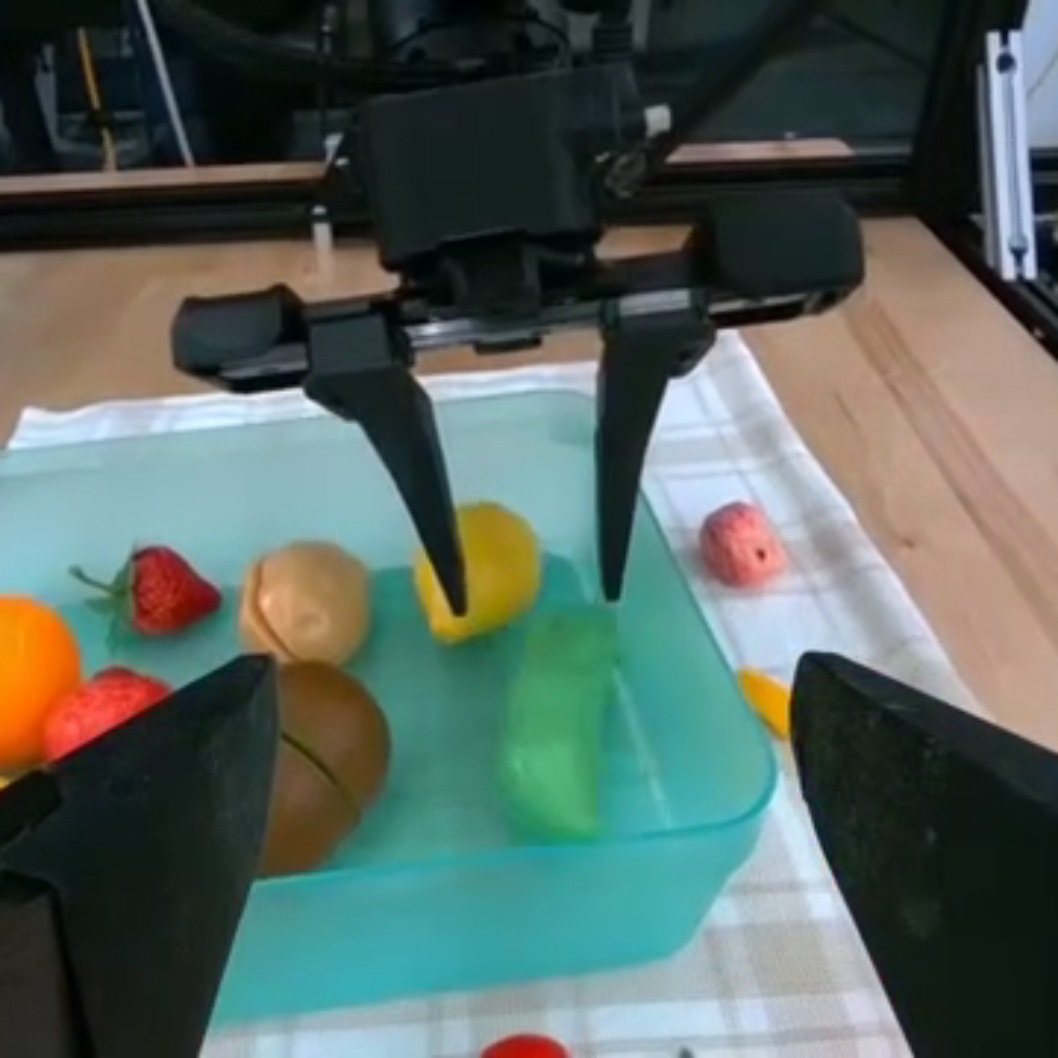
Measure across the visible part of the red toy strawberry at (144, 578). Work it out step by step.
Actual size ≈ 3.1 cm
Edge pixels: (136, 549), (160, 634)
Apparent size = √((160 - 136)² + (634 - 549)²) = 88 px
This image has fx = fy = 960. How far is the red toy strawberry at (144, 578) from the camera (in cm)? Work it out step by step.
Depth = focal length · actual size / apparent size = 960 · 3.1 / 88 = 33.8 cm
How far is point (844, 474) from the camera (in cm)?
41.5
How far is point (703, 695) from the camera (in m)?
0.25
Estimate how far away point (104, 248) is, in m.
0.69
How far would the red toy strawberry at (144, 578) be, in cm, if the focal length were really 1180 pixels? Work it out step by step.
Depth = focal length · actual size / apparent size = 1180 · 3.1 / 88 = 41.6 cm
